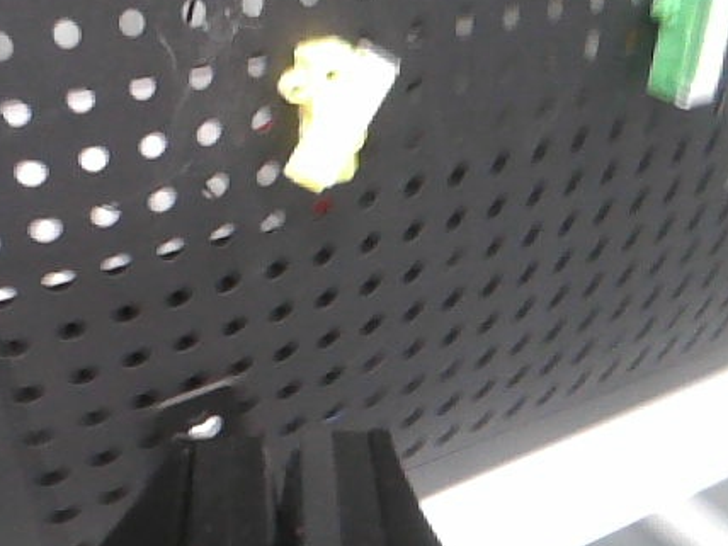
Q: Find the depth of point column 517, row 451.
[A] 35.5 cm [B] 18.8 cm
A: A
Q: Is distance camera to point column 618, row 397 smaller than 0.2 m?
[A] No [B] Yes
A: A
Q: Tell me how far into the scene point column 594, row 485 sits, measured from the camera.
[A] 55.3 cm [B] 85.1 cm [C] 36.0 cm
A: C
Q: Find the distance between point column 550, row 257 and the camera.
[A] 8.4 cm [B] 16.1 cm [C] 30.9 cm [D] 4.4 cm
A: C
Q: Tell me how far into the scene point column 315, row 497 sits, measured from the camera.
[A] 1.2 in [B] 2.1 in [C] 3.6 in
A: C
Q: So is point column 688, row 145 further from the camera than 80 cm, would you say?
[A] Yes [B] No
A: B
